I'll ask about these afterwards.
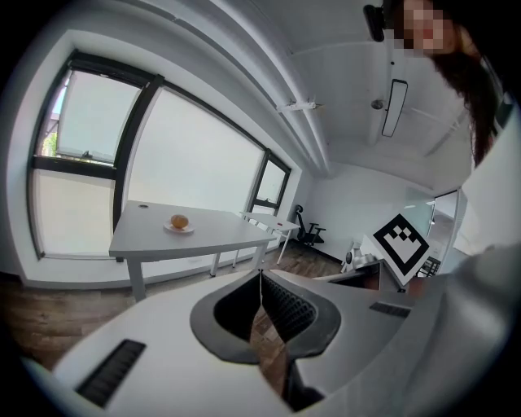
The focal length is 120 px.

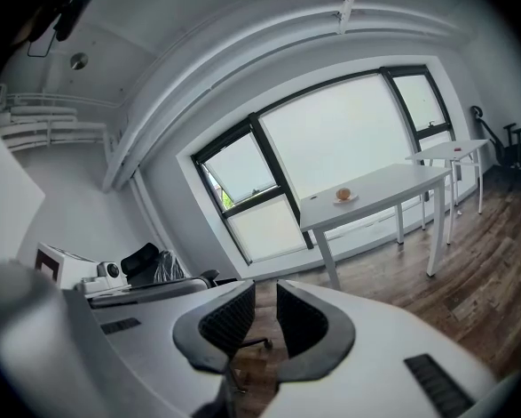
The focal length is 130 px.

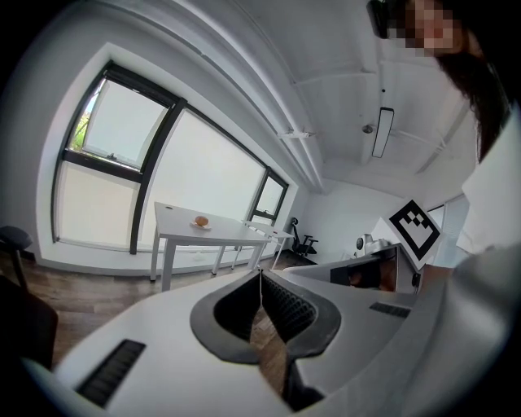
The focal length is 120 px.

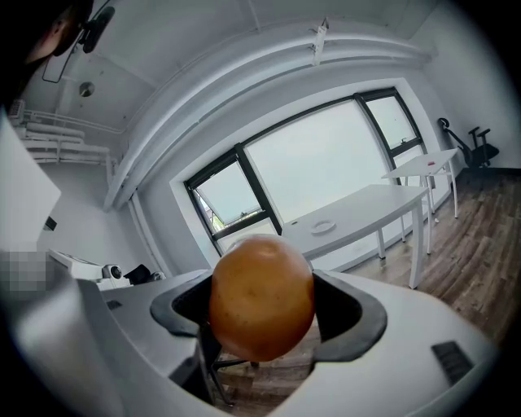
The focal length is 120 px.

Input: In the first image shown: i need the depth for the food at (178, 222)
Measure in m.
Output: From the lens, the food at (178, 222) is about 0.50 m away.
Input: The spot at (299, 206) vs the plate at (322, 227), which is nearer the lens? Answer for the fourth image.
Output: Comparing the spot at (299, 206) and the plate at (322, 227), the smaller distance from the camera belongs to the plate at (322, 227).
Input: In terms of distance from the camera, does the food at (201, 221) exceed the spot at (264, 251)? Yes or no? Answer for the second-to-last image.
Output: no
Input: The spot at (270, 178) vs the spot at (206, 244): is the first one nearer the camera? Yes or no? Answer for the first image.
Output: no
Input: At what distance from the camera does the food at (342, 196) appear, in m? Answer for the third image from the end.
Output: In camera coordinates, the food at (342, 196) has a depth of 0.65 m.
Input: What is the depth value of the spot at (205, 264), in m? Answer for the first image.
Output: The z-distance from the camera to the spot at (205, 264) is 1.30 m.
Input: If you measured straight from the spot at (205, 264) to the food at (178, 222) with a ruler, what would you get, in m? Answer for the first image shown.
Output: The straight-line distance between the spot at (205, 264) and the food at (178, 222) is 1.03 m.
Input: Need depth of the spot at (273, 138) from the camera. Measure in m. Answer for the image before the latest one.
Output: The photo places the spot at (273, 138) at a depth of 1.60 m.
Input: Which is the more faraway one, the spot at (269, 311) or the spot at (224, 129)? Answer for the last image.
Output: Comparing the spot at (224, 129) and the spot at (269, 311), the more distant object is the spot at (224, 129).
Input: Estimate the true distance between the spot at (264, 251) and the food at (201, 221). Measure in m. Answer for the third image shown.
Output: Taking depth into account, the spot at (264, 251) and the food at (201, 221) are 2.30 m apart.
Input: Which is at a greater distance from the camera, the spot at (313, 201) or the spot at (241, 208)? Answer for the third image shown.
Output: Between the spot at (313, 201) and the spot at (241, 208), the one lying at greater depth is the spot at (313, 201).
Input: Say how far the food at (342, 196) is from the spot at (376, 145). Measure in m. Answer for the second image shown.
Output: In the real scene, the food at (342, 196) and the spot at (376, 145) are separated by 1.13 m, point to point.
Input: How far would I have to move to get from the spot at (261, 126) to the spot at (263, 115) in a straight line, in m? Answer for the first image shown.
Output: As the crow flies, the spot at (261, 126) to the spot at (263, 115) is 0.14 m.
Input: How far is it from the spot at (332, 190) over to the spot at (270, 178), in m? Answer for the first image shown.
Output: The direct distance between the spot at (332, 190) and the spot at (270, 178) works out to 1.74 m.
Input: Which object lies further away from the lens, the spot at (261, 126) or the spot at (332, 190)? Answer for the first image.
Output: Of the spot at (261, 126) and the spot at (332, 190), the more distant from the viewpoint is the spot at (332, 190).
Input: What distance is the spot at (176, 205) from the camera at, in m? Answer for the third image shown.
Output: The distance between the lens and the spot at (176, 205) is 1.27 m.
